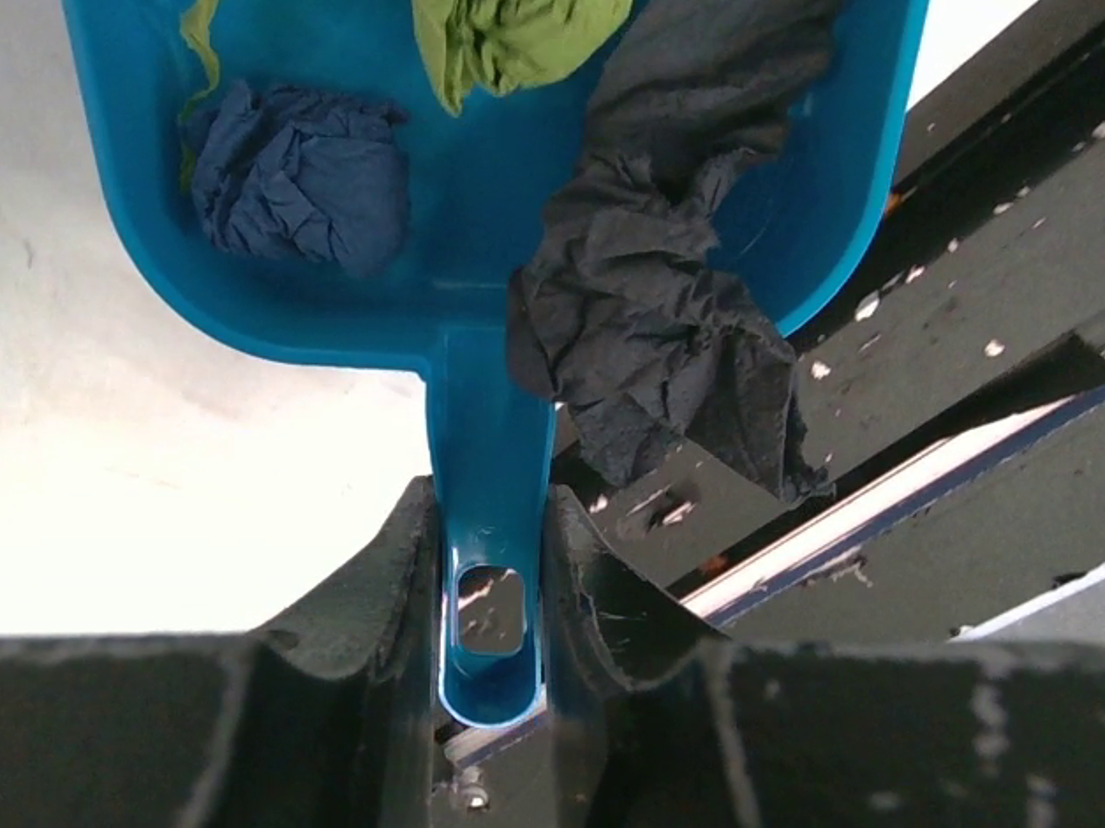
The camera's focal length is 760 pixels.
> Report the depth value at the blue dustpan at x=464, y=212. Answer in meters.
Around 0.133 m
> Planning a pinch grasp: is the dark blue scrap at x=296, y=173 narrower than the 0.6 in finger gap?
No
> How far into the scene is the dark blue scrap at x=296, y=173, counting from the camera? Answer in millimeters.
Around 116 mm
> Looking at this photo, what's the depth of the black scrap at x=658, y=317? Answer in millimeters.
Around 107 mm
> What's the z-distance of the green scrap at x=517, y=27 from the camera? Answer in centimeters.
Around 10.2 cm
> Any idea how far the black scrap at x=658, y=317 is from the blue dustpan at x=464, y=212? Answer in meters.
Around 0.044 m
